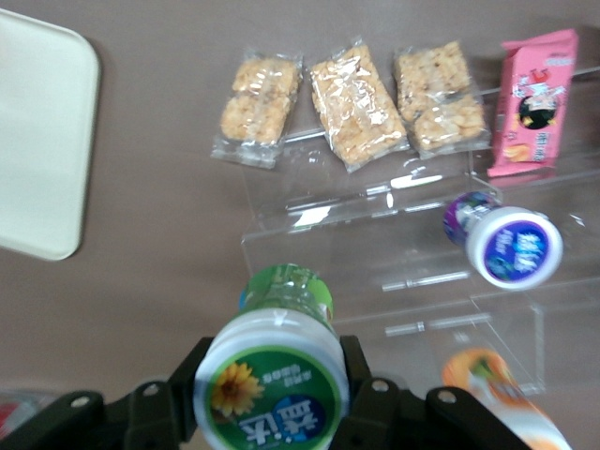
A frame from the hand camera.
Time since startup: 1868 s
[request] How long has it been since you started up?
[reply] It has been 1868 seconds since startup.
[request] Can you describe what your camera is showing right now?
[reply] A black gripper is at a green and white container above a grey-brown table, with clear plastic trays, wrapped snacks, a pink packet, other containers and a pale tray around it.
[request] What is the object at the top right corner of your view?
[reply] A pink snack packet
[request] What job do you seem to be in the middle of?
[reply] I seem to be picking up or placing a green and white container while sorting snacks and containers.
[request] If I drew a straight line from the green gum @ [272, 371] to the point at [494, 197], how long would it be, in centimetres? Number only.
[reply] 25.3
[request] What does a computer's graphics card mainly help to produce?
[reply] Images on the screen
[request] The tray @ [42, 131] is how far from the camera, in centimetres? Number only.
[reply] 41.0
